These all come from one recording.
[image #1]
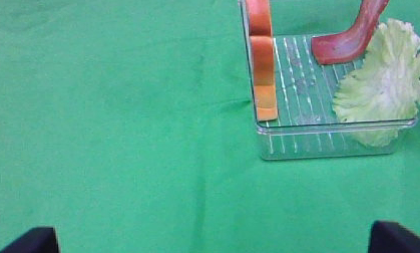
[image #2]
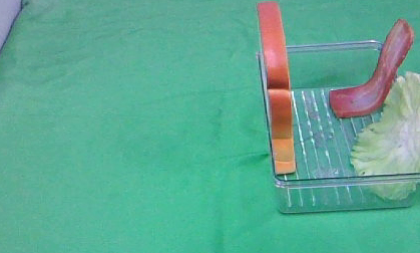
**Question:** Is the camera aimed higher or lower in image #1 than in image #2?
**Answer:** lower

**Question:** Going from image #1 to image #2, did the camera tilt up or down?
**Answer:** up

